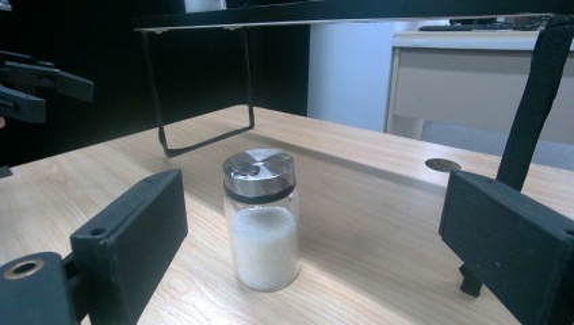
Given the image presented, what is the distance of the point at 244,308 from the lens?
0.305 m

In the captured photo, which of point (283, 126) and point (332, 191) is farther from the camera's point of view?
point (283, 126)

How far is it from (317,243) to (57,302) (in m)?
0.369

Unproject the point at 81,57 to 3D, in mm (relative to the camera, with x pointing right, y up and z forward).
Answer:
(-690, 353, 984)

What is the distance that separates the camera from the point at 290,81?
2012mm

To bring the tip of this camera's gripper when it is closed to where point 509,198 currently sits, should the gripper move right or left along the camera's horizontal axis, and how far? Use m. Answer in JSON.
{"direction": "right", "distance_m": 0.048}

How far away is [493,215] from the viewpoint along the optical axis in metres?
0.076

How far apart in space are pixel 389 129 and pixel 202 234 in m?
1.614

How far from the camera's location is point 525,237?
0.219ft

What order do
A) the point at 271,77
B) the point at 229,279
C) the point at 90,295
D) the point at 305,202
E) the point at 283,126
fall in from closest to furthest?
1. the point at 90,295
2. the point at 229,279
3. the point at 305,202
4. the point at 283,126
5. the point at 271,77

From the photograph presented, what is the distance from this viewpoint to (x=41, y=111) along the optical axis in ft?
1.219

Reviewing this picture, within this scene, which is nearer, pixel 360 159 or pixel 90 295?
pixel 90 295

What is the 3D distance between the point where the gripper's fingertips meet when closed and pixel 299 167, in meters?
0.512

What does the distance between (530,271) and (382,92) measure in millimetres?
1817

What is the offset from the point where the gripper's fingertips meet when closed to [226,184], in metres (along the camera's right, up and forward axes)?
(-0.069, -0.016, 0.183)

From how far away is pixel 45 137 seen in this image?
3.207 feet

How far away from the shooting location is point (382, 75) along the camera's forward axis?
1715 mm

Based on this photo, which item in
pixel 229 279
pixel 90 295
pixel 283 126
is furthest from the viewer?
pixel 283 126

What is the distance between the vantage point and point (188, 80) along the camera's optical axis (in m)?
1.280

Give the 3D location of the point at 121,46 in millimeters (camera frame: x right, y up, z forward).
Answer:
(-597, 417, 1054)

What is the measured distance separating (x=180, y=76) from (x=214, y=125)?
462 mm

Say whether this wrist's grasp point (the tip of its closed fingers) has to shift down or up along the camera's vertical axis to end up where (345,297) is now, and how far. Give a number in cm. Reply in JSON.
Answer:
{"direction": "down", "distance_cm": 13.8}

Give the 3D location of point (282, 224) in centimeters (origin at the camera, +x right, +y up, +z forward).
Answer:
(-0.5, -6.2, 29.9)

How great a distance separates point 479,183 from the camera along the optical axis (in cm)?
8.3

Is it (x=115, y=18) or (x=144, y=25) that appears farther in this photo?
(x=115, y=18)

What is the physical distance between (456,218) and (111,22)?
4.062 feet

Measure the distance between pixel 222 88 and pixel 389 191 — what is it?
108.8 cm
